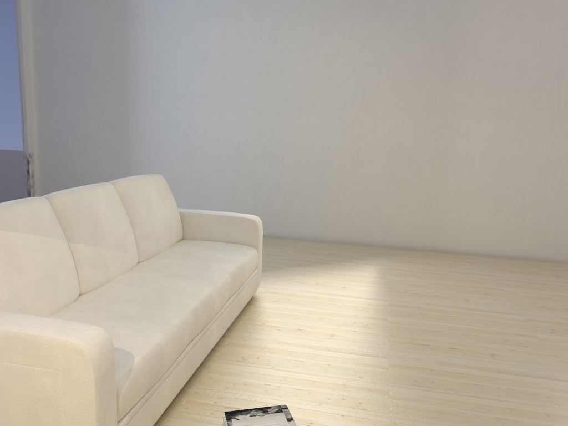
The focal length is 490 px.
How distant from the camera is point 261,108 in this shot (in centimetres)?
512

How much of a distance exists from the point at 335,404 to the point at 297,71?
3.60 m

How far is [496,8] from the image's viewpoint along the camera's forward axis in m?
4.53

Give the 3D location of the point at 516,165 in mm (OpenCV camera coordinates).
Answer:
(2230, -461, 4726)

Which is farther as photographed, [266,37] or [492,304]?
[266,37]

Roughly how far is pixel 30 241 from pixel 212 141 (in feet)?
11.0

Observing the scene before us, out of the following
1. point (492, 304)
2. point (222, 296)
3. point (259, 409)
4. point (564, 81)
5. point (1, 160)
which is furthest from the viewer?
point (1, 160)

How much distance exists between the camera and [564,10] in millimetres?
4423

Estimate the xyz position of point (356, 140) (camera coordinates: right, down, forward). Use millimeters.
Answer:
(733, -739, 4982)

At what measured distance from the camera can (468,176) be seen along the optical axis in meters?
4.83

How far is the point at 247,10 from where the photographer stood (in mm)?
4972

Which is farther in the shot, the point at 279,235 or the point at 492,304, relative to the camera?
the point at 279,235

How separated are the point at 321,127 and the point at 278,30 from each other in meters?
1.06

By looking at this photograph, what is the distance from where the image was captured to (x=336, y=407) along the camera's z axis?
2.19 m

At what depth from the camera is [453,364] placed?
8.64 feet

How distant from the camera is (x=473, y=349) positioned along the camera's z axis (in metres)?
2.82

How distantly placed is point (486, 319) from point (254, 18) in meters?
3.57

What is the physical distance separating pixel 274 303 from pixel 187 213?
35.0 inches

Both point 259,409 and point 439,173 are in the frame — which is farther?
point 439,173

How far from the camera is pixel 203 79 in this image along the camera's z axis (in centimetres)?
518

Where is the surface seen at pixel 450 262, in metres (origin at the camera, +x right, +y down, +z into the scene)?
(1.56, 0.47, 4.61)

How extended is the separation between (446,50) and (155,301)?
12.3 ft

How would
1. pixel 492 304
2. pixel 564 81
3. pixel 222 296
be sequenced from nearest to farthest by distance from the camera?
1. pixel 222 296
2. pixel 492 304
3. pixel 564 81
